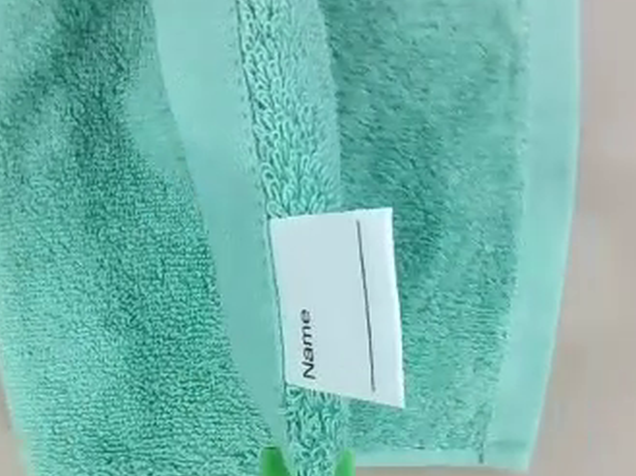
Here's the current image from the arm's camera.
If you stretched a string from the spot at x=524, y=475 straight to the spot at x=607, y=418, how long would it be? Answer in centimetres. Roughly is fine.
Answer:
around 4 cm
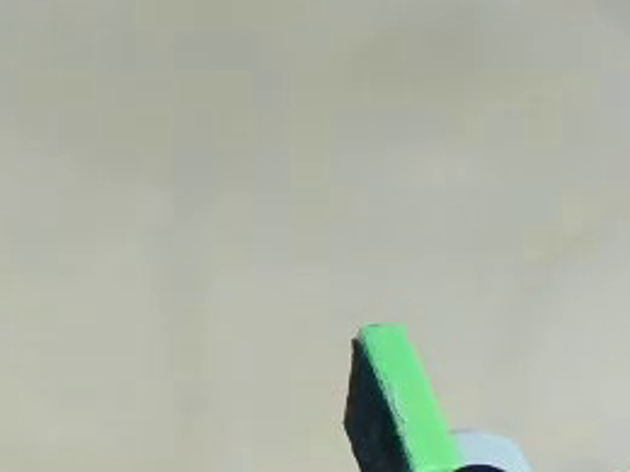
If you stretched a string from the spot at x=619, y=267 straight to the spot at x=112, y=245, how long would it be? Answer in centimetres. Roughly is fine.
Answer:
around 26 cm
